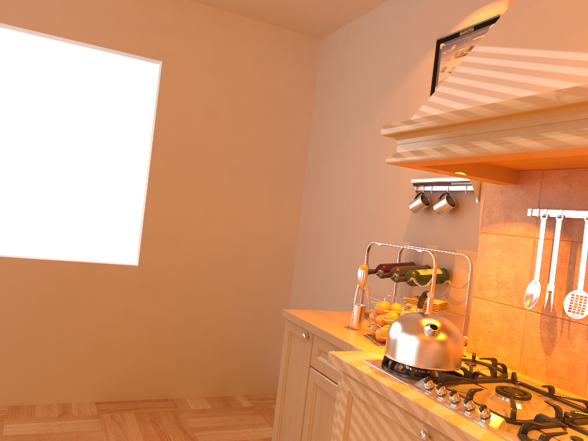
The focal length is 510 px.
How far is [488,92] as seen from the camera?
1.44 m

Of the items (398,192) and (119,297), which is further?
(119,297)

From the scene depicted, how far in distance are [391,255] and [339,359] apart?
3.85ft

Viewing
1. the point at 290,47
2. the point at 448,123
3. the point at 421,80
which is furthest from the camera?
the point at 290,47

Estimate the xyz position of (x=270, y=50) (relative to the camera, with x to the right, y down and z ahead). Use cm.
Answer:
(-17, -123, 368)

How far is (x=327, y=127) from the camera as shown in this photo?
3614mm

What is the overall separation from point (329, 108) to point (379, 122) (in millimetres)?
669

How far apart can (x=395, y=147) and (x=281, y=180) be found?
1.14 m

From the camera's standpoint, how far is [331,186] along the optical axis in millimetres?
3462

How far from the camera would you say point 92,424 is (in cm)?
297

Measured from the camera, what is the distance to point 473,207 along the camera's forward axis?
2274 millimetres

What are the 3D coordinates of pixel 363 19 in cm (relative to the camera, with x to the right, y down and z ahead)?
(45, -131, 332)

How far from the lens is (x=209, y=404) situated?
3475 millimetres

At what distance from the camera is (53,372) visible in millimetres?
3176

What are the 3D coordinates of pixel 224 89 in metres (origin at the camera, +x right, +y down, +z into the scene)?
(-0.48, -0.91, 3.55)

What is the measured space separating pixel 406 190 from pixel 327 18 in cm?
146

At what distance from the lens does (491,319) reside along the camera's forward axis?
1928 millimetres

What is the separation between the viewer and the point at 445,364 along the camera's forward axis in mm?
1528

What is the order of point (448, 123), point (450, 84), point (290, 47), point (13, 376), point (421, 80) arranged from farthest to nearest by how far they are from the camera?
point (290, 47)
point (13, 376)
point (421, 80)
point (450, 84)
point (448, 123)

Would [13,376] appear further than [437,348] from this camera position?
Yes

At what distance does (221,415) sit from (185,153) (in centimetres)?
175

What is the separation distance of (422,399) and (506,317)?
2.21 ft

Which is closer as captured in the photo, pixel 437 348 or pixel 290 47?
pixel 437 348
